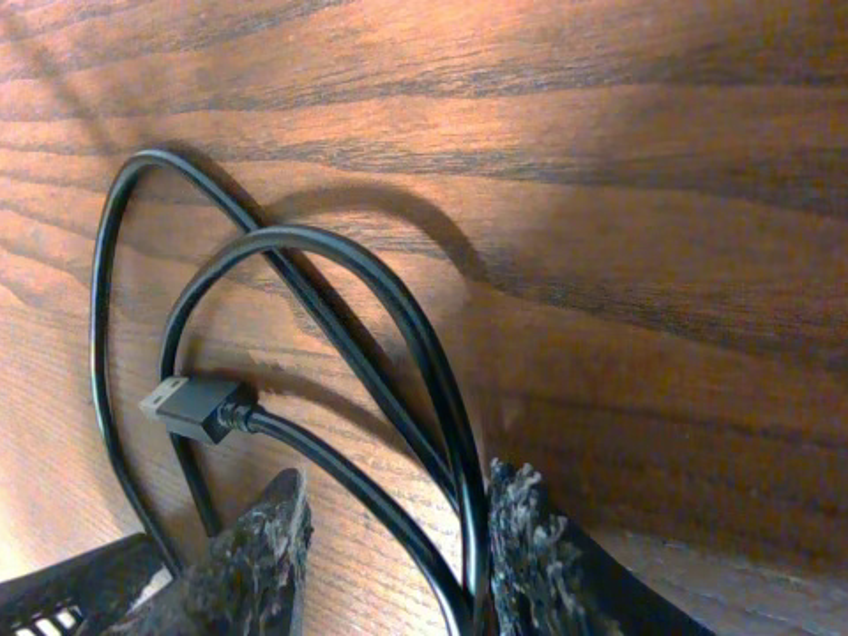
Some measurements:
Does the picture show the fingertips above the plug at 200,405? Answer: no
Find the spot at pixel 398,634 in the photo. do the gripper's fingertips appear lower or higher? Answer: higher
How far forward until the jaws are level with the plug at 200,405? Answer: 0.040 metres
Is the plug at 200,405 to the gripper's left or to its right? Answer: left
